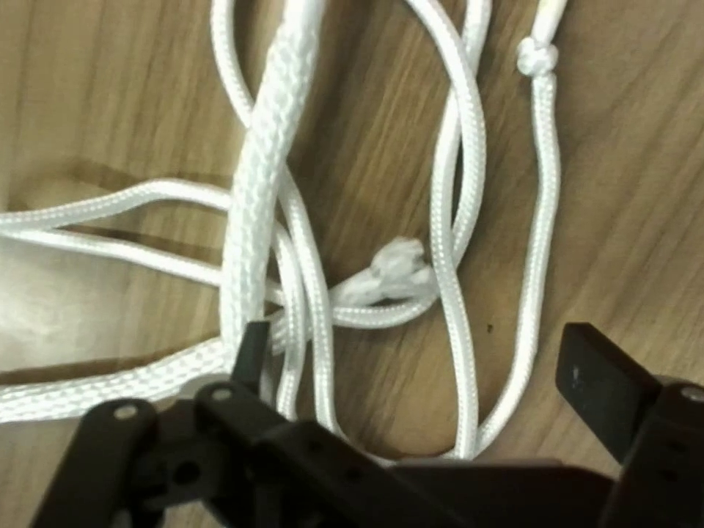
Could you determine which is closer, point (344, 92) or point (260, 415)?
point (260, 415)

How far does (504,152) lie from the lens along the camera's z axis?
0.17 meters

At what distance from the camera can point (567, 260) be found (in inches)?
7.18

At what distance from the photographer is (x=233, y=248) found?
0.16 m

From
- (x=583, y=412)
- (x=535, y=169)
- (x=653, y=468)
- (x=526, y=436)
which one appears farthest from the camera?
(x=526, y=436)

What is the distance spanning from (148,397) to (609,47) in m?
0.19

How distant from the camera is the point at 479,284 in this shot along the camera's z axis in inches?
7.26

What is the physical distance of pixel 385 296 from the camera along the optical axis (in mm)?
174

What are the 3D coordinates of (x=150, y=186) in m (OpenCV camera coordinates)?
(-0.065, -0.025, 0.171)

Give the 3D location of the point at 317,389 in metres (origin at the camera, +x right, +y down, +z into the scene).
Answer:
(-0.011, 0.042, 0.177)

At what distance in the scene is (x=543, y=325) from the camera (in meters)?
0.19

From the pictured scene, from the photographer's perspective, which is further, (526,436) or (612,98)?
(526,436)

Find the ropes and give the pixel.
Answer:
[262,169]

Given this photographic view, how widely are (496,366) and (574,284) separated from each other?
38 mm

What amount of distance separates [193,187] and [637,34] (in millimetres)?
141

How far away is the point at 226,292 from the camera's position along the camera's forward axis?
0.16 m

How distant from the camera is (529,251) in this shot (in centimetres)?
18.0

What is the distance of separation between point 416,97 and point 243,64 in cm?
5.4
